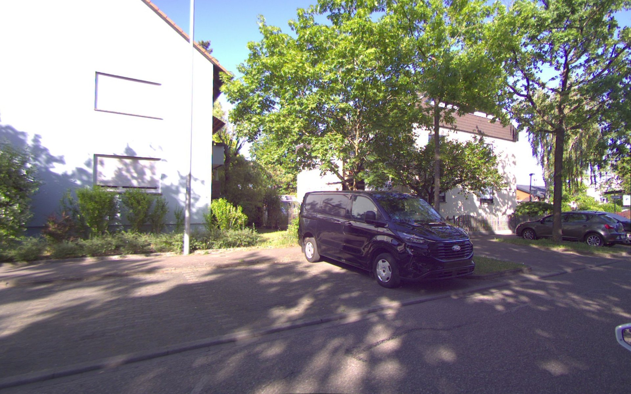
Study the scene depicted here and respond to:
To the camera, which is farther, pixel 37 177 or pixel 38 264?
pixel 37 177

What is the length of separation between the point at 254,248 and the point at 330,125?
15.7 ft

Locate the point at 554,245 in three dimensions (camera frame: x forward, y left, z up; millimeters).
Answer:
(12175, -8897, -1661)

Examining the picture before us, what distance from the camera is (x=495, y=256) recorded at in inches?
367

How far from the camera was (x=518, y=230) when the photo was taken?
52.0ft

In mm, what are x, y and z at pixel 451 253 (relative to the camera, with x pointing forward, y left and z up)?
(6282, -2594, -1006)

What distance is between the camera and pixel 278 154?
441 inches

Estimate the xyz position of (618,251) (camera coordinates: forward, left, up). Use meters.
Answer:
(11.40, -10.60, -1.77)

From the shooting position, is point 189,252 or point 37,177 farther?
point 37,177

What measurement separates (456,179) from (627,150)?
29.7 feet

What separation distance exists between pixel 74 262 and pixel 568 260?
13398mm

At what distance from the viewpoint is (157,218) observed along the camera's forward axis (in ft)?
37.9

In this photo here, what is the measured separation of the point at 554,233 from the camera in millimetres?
13019

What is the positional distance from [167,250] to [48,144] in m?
5.39

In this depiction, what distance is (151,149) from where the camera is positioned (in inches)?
472

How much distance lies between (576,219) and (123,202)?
17886 mm

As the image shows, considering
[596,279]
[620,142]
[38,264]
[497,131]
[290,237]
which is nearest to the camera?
[596,279]

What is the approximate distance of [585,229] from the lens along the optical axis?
13.7m

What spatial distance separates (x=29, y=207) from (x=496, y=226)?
2110cm

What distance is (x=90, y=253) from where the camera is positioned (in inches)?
349

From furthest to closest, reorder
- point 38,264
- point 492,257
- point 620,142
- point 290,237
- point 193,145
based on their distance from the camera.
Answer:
1. point 620,142
2. point 193,145
3. point 290,237
4. point 492,257
5. point 38,264

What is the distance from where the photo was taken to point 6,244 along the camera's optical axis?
8.15m

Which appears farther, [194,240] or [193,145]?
[193,145]
